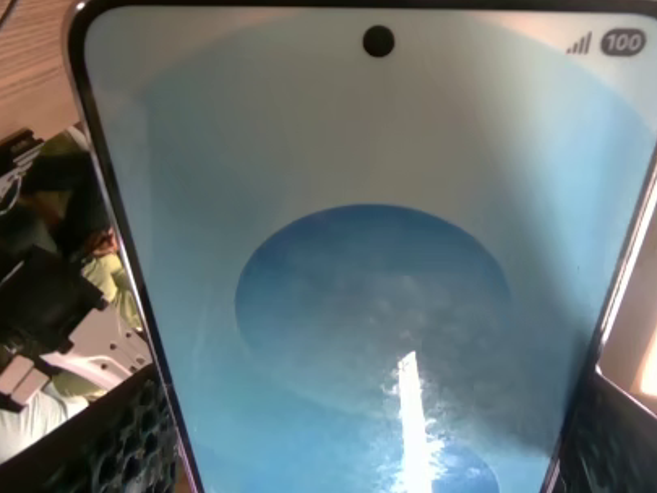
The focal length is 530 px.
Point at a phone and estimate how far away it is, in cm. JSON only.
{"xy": [382, 146], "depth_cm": 6.4}
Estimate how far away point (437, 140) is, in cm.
6.4
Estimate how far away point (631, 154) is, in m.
0.064
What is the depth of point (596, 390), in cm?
8.0
